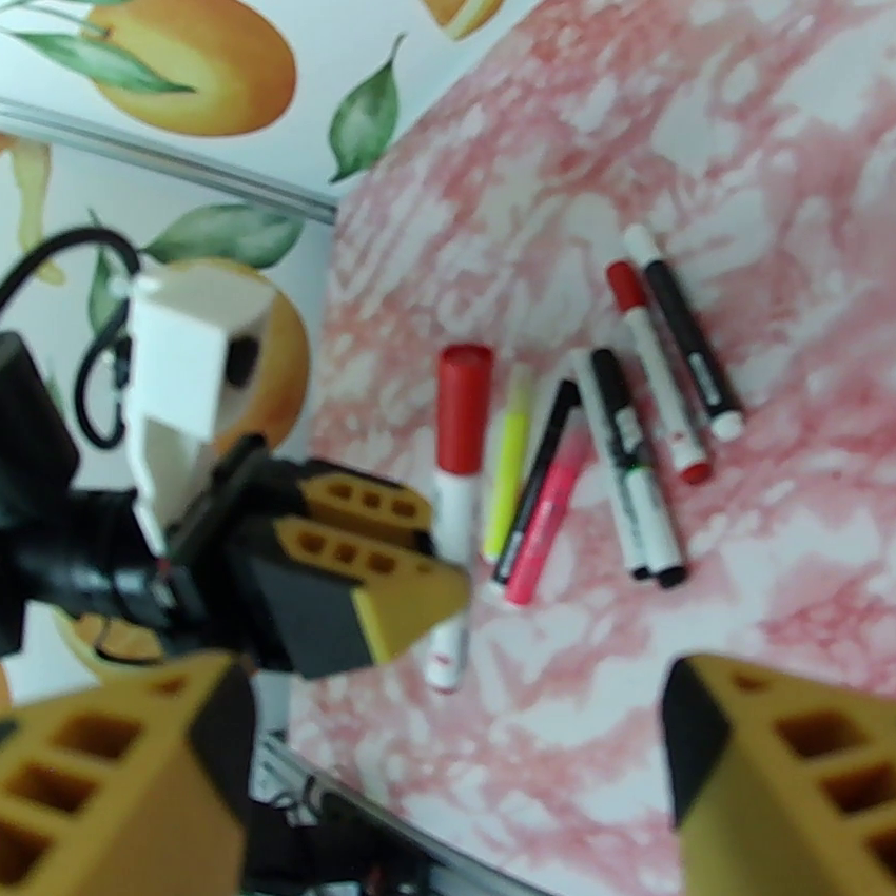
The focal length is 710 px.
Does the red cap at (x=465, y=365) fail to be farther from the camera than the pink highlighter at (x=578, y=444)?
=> yes
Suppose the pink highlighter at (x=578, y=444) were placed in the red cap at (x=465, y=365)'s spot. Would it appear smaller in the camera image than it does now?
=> no
